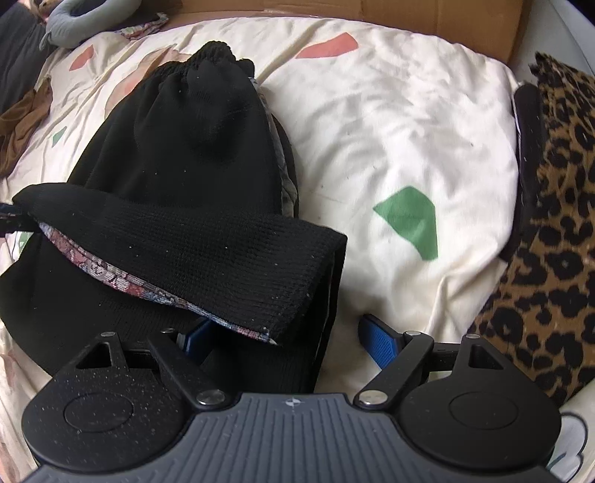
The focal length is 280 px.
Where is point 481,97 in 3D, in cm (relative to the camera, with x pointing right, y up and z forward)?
(17.9, 15.1, 19.0)

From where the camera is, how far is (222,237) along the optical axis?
0.366 feet

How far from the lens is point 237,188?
166 millimetres

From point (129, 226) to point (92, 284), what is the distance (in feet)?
0.229

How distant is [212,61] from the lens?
189 millimetres

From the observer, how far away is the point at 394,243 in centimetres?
16.8

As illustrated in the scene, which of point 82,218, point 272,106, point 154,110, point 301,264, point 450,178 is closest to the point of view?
point 301,264

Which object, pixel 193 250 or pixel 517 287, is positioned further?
pixel 517 287

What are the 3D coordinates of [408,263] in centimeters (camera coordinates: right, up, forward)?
(6.9, -0.6, 16.0)

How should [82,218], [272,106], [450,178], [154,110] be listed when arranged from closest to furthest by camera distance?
[82,218]
[450,178]
[154,110]
[272,106]

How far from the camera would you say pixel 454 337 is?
13.7 centimetres

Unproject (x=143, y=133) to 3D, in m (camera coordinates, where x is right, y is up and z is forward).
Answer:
(-0.130, 0.102, 0.196)

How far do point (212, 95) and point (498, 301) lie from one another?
0.801 ft

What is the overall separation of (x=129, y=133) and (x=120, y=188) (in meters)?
0.061

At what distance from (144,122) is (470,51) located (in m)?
0.370

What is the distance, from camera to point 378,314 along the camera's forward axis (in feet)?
0.495

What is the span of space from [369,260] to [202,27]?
48.8 cm

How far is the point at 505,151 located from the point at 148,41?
0.613 m

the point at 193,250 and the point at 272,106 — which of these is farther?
the point at 272,106

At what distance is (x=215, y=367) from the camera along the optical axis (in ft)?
0.404

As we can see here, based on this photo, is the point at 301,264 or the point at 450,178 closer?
the point at 301,264

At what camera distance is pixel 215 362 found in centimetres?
12.3

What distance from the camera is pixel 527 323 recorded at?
12.3cm
